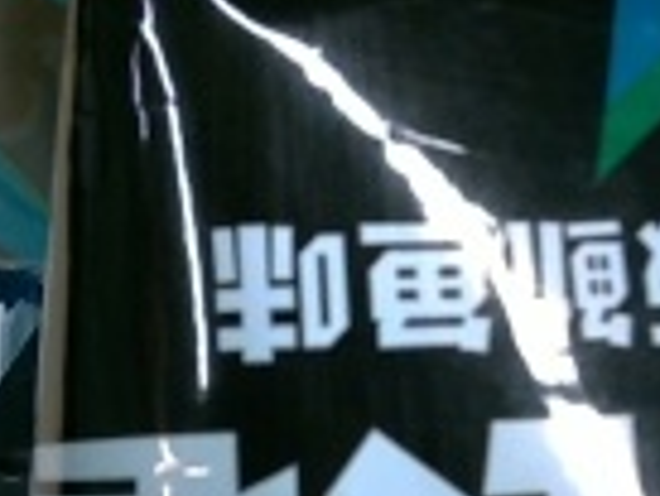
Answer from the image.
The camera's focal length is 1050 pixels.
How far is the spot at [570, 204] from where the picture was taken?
about 6.4 cm
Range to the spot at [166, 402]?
about 6.0 cm
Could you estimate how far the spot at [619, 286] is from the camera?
about 6.3 cm
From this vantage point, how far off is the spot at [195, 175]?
about 6.1 cm
